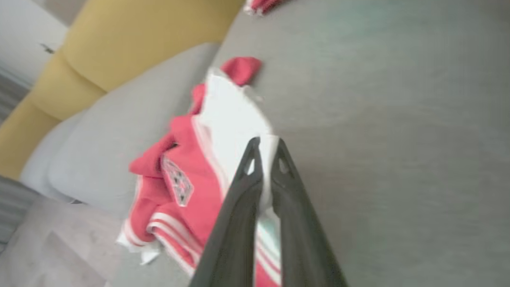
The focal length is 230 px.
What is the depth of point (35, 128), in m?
2.008
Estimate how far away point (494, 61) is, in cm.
19.5
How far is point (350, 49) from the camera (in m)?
0.279
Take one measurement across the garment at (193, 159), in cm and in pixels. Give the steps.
True size ~ 30.4 cm
Edges: (142, 255), (248, 57)
Size in pixels = sqrt((248 - 142)**2 + (255 - 57)**2) = 225 px
